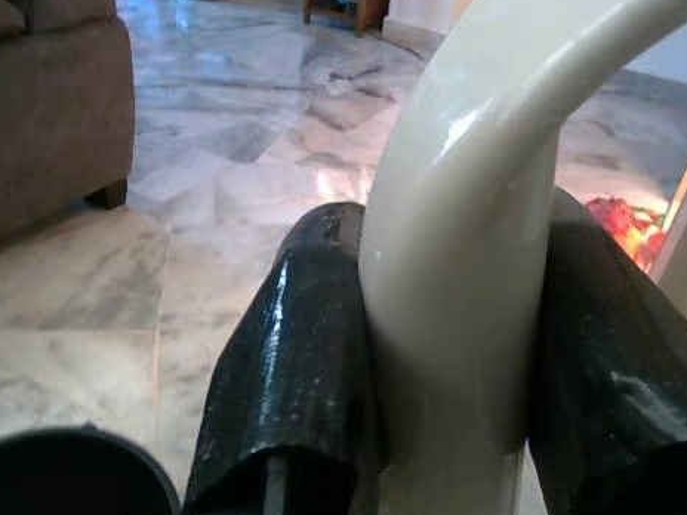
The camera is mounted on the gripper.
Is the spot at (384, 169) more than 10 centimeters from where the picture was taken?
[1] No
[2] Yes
1

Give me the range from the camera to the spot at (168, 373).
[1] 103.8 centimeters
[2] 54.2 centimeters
1

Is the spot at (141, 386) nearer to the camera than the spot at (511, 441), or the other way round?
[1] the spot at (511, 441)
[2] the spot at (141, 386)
1

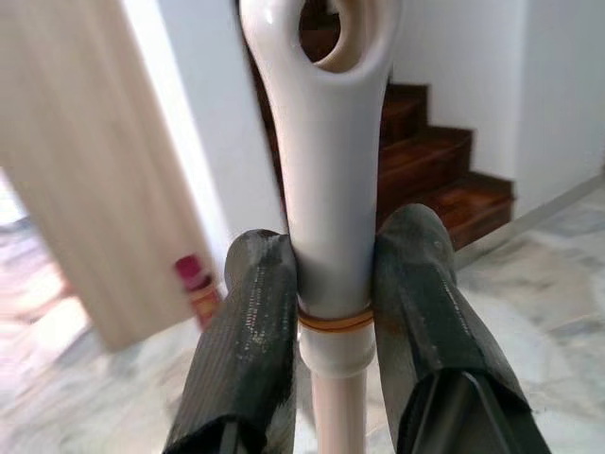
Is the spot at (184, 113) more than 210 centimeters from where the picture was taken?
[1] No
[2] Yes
1

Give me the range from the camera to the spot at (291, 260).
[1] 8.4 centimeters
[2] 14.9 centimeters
1

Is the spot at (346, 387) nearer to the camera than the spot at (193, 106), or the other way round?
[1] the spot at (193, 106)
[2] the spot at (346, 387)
2

